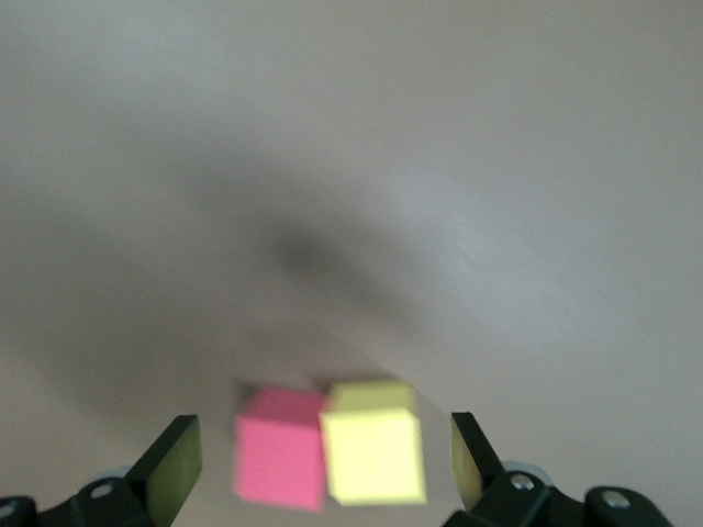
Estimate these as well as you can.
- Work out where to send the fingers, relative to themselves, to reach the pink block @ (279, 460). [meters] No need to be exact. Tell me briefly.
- The pink block @ (279, 460) is 0.04 metres left, 0.09 metres down and 0.13 metres forward.
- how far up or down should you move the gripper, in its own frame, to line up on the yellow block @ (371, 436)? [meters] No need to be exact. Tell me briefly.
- I'd say 0.07 metres down.
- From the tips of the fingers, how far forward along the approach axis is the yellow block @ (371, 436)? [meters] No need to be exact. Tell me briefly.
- 0.12 metres ahead.
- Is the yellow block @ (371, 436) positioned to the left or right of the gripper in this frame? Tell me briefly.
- The yellow block @ (371, 436)? right.
